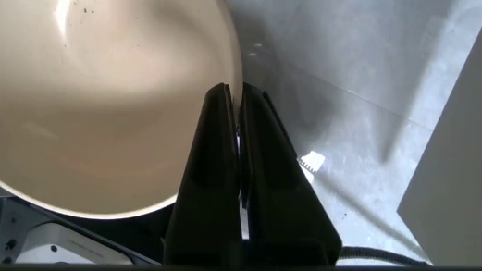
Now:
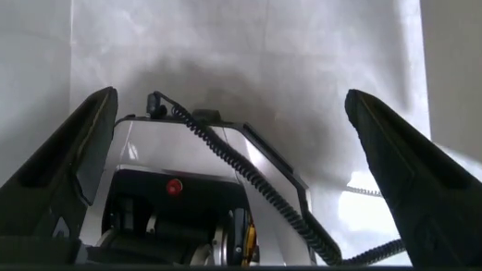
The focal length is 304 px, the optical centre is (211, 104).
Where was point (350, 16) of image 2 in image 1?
[376, 55]
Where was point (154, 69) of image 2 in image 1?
hidden
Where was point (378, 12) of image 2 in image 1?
[406, 62]
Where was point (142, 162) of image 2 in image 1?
hidden
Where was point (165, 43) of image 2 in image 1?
hidden
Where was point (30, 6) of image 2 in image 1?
out of view
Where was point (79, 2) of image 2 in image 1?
out of view
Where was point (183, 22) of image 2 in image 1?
out of view
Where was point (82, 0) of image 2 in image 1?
out of view
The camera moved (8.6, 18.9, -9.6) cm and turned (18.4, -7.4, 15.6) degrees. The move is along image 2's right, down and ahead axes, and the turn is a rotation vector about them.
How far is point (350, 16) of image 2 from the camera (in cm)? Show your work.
In image 1: (376, 55)
Lens distortion: small
With the camera's turn undone = (376, 55) rotated by (-18.4, 7.4, -15.6) degrees = (418, 102)
Disparity in y = 102 - 16 = 86 px
Pixels from centre = 102 - 104 = -2 px
Depth = (focal length * move down - pixels from centre * move ahead) / disparity = (304 * 18.9 - (-2) * (-9.6)) / 86 = (5745.6 - 19.2) / 86 = 5726.4 / 86 = 66.6 cm
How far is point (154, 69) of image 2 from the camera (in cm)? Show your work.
In image 1: hidden, so can't triangulate
Depth: about 83.2 cm
